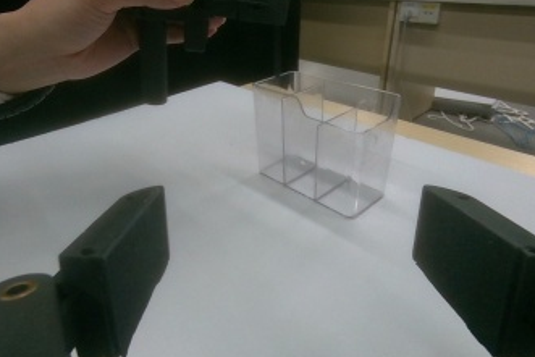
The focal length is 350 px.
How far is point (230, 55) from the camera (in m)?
1.123
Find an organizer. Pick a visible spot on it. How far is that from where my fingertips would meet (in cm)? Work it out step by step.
Where the fingertips would meet: pixel (287, 203), depth ≈ 11.2 cm
Organizer: pixel (335, 173), depth ≈ 30.7 cm
Forward = object depth - fingertip depth = 30.7 - 11.2 = 19.5 cm
Right of the fingertips ≈ 5.7 cm
Down from the fingertips ≈ -1.4 cm
Straight-line distance = √(forward² + right² + down²) = √(19.5² + 5.7² + (-1.4)²) = 20.4 cm
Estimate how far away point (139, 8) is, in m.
0.270
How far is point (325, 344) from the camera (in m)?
0.218
